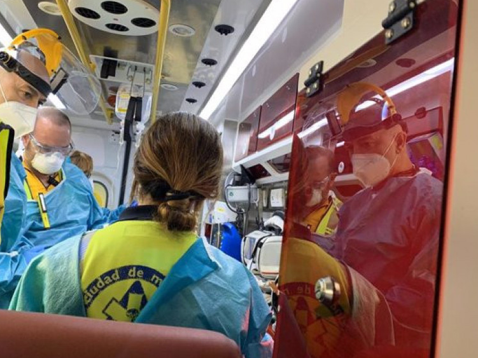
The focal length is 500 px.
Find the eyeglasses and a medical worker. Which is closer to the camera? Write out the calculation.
Eyeglasses: at (52, 147), depth ≈ 188.7 cm
Medical worker: at (18, 113), depth ≈ 151.1 cm
Depths: 151.1 < 188.7
Answer: medical worker
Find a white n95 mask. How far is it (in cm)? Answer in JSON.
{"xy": [15, 114], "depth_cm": 150.7}
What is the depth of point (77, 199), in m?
1.914
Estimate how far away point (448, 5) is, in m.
0.679
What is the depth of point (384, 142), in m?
0.832
